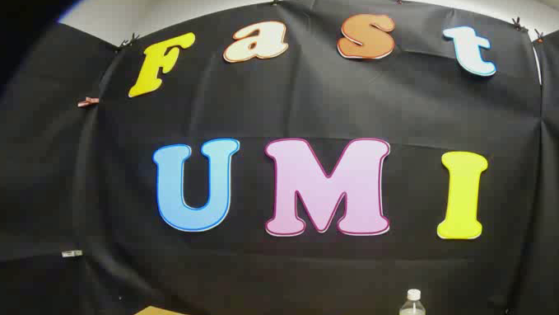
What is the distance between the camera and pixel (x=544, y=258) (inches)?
~20.0in.
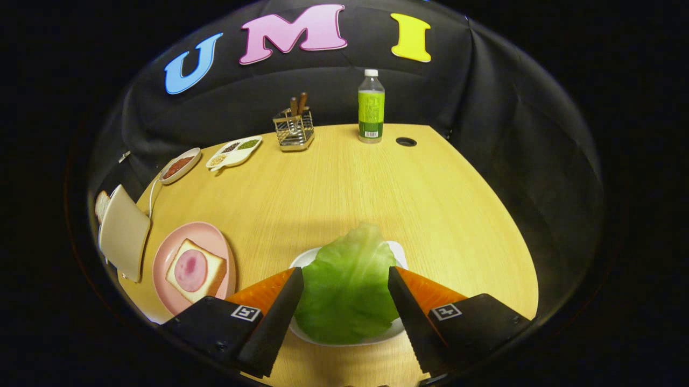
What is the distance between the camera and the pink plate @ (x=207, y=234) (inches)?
~8.4in.
